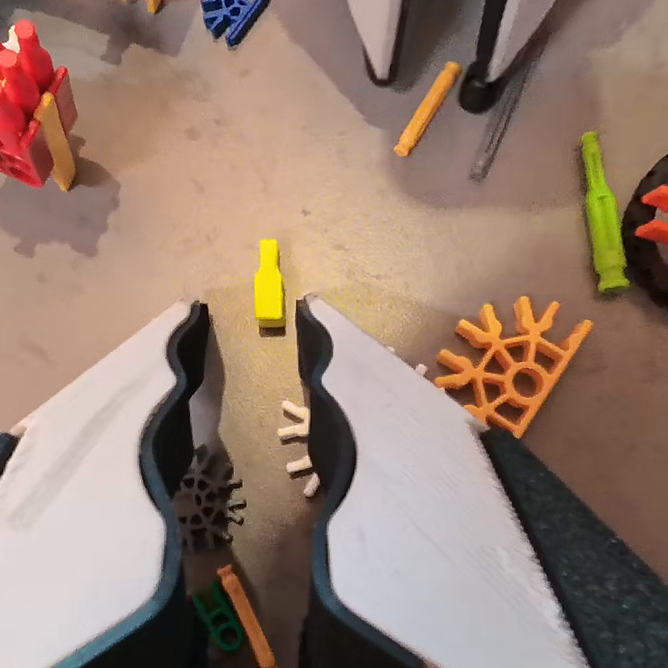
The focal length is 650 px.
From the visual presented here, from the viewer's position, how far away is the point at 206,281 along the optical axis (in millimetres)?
156

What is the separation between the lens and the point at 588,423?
14.9cm

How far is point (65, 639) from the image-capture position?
0.06 metres

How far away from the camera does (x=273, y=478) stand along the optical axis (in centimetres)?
14.6
